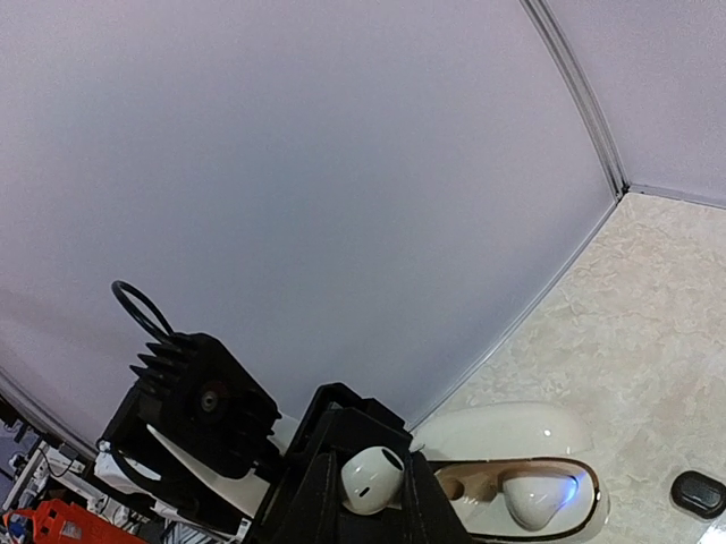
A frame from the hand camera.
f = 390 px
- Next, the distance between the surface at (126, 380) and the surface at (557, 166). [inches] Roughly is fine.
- Roughly 30 in.
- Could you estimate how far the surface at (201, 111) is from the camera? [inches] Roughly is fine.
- I'd estimate 16 in.
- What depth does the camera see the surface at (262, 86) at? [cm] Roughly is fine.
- That's 42 cm.
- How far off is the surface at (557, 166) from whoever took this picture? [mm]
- I'd say 608 mm.
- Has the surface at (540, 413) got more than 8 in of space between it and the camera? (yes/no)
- No
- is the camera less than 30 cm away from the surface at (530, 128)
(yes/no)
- No
